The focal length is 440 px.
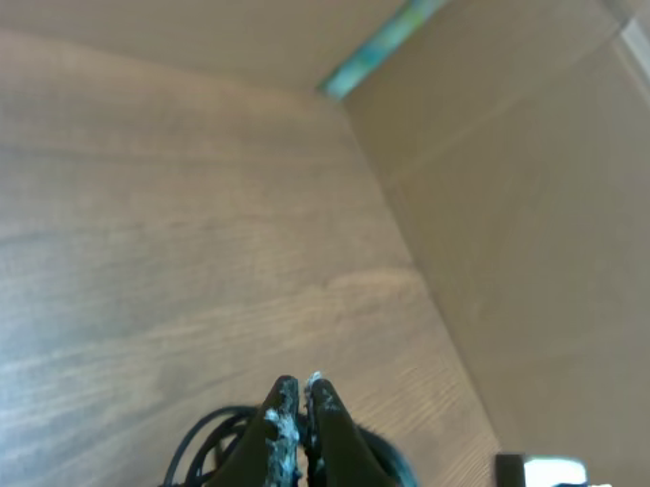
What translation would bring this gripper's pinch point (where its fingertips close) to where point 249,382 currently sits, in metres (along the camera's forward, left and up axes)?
(0.402, 0.082, -0.124)

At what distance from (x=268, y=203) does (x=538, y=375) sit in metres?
0.518

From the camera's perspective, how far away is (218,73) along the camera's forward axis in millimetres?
699

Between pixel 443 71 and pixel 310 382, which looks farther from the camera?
pixel 443 71

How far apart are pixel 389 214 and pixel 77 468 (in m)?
0.651

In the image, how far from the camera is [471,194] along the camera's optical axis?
2.535 ft

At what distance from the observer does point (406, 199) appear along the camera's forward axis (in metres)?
0.853

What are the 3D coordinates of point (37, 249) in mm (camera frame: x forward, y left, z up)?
(405, 273, -6)

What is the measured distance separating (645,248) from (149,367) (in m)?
0.662

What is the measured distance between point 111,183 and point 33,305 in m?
0.164

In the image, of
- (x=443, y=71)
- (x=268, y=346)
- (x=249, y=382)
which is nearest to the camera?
(x=249, y=382)

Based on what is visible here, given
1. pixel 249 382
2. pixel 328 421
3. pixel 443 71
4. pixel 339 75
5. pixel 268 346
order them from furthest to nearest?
1. pixel 339 75
2. pixel 443 71
3. pixel 268 346
4. pixel 249 382
5. pixel 328 421

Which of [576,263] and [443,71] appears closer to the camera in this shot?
[576,263]

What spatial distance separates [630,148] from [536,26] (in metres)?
0.235

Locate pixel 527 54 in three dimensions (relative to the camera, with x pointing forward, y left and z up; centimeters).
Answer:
(70.0, -31.8, 29.8)

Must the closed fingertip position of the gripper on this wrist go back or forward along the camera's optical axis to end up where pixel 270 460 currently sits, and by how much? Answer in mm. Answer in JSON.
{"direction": "back", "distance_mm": 35}

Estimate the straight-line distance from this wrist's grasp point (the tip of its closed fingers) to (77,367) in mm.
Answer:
372

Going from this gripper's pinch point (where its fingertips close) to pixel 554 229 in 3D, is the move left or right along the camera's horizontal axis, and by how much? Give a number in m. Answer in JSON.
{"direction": "right", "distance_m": 0.362}

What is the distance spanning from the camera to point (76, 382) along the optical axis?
14.96 inches

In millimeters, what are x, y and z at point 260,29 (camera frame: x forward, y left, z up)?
(659, 98, 324)

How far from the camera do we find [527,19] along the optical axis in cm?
69.6

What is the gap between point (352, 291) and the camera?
2.252 feet

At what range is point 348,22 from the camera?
0.729m

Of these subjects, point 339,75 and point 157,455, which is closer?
point 157,455

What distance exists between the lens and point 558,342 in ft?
2.315

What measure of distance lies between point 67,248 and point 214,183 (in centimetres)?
21.6

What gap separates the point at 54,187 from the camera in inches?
17.40
